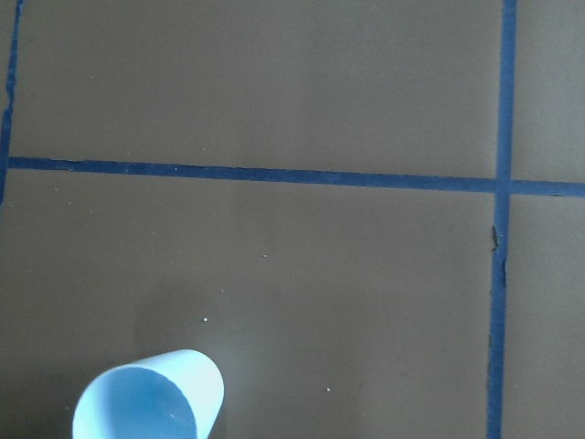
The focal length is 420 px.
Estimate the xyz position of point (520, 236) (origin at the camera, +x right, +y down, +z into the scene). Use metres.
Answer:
(0.160, 0.013, 0.298)

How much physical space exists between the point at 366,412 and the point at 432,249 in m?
0.126

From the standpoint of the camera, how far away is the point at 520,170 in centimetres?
30.0

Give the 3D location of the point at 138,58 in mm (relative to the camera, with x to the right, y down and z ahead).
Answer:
(-126, -129, 342)

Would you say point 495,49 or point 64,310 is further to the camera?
point 64,310

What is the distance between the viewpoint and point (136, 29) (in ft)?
1.128

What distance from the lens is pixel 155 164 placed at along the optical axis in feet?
1.099

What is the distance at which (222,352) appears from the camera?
1.046 ft

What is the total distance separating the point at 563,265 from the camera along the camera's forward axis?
293mm

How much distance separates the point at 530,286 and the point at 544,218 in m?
0.049

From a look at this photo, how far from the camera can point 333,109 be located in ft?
1.049

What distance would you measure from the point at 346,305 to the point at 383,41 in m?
0.199

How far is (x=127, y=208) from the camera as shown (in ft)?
1.101

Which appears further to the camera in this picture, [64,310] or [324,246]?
[64,310]

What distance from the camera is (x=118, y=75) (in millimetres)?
343

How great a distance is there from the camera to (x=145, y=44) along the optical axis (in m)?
0.342

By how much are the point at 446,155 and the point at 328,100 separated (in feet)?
0.315

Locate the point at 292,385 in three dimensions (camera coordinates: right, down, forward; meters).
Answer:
(-0.001, 0.123, 0.311)

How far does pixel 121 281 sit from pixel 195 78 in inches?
6.71

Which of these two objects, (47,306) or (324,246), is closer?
(324,246)

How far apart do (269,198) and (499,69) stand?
0.192 metres
